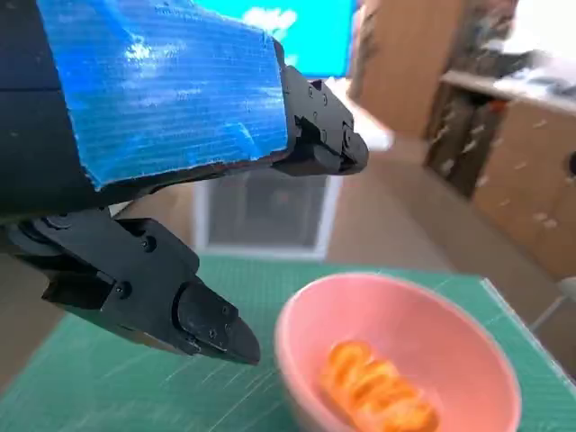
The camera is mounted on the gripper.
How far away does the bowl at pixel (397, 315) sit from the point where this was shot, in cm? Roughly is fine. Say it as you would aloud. Thirty-eight centimetres
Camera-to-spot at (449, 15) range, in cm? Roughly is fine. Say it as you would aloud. Three hundred two centimetres
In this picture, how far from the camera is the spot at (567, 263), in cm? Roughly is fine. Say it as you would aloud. One hundred eighty-one centimetres
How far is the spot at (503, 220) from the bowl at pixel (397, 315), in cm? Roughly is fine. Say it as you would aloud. Two hundred twenty-eight centimetres
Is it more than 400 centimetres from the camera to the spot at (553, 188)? No
